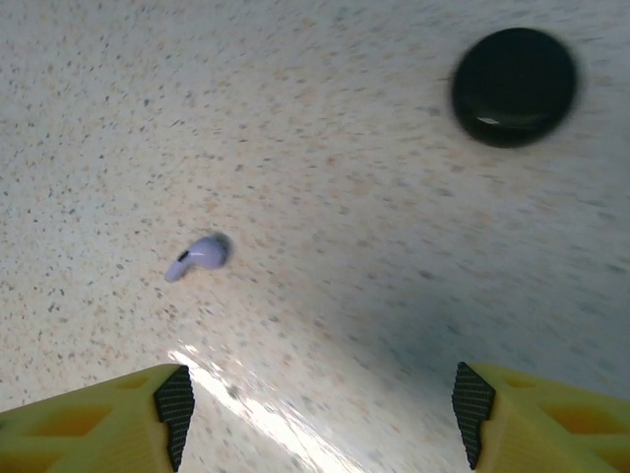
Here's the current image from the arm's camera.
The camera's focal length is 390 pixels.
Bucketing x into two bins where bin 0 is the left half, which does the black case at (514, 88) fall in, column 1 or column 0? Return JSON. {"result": "column 1"}
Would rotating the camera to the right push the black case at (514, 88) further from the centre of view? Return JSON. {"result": "no"}
